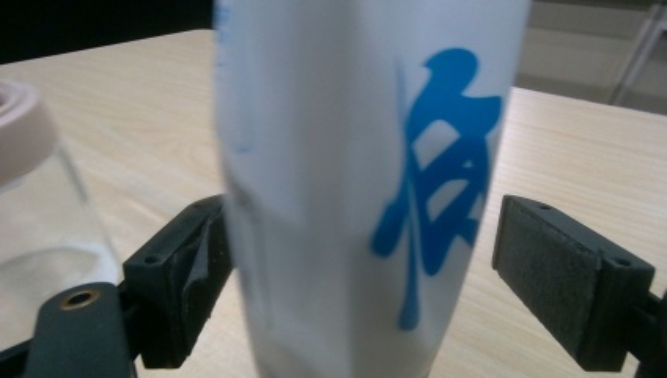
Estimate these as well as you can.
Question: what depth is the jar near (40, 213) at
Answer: 12.1 cm

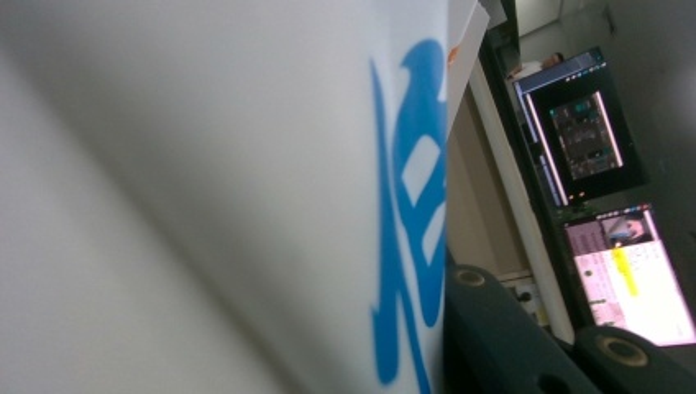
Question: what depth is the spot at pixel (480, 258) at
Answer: 126.9 cm

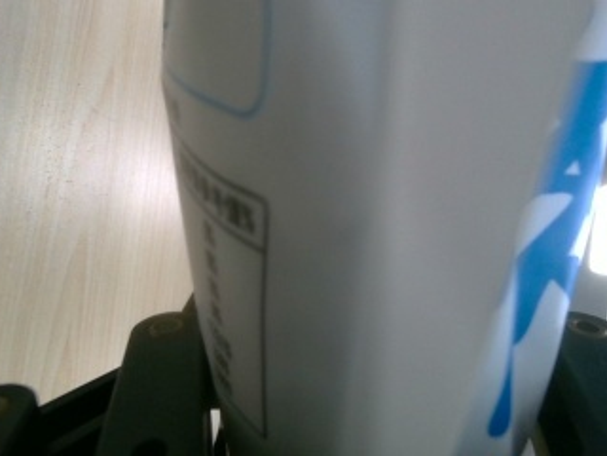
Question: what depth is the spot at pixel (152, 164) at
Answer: 26.9 cm

